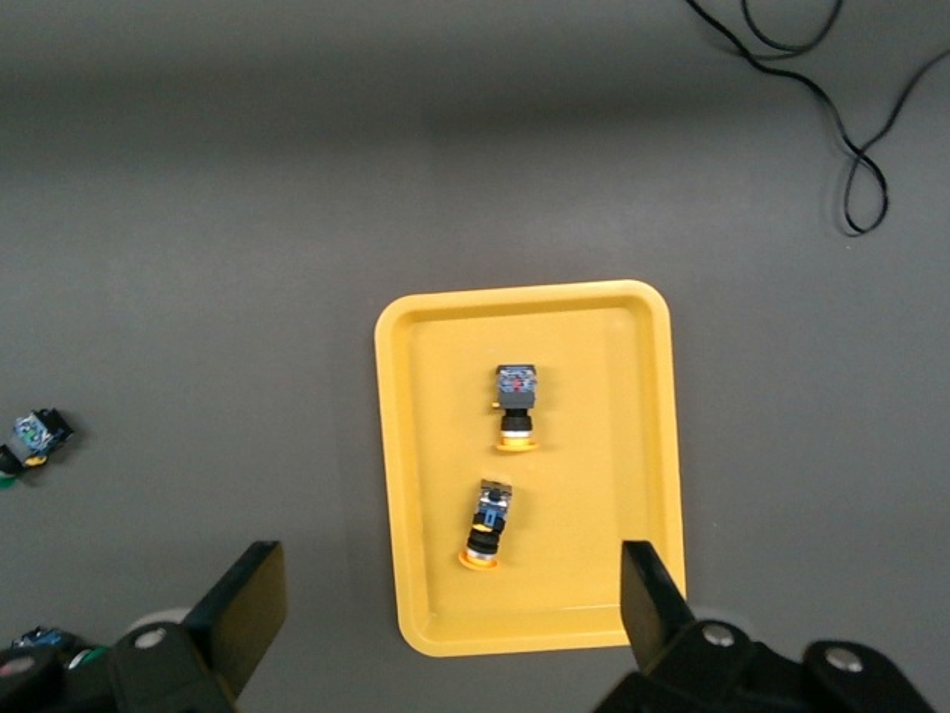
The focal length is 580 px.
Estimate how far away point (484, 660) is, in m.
0.561
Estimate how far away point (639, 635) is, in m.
0.131
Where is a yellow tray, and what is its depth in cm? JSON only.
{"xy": [598, 483], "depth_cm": 55.1}
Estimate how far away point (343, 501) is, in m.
0.559
